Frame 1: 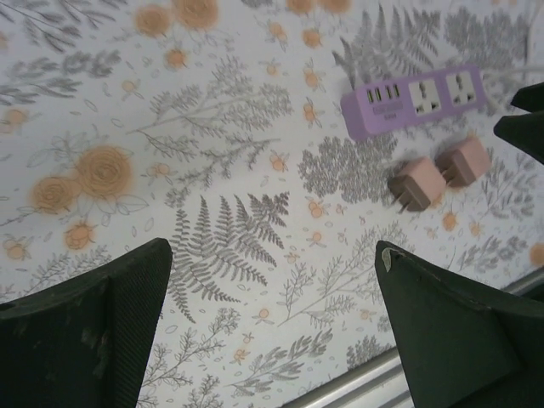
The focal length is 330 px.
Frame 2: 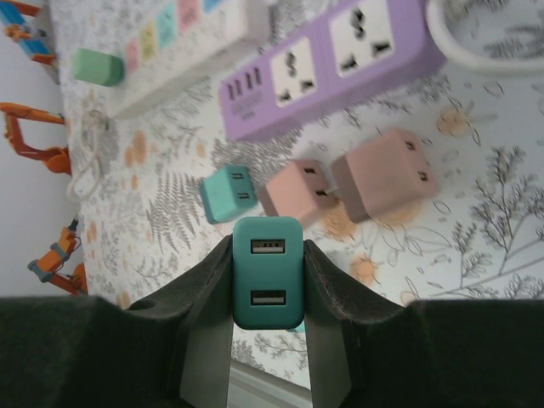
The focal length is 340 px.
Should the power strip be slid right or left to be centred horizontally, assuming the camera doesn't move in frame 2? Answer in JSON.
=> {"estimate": "left"}
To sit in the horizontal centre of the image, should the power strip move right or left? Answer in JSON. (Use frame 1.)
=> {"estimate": "left"}
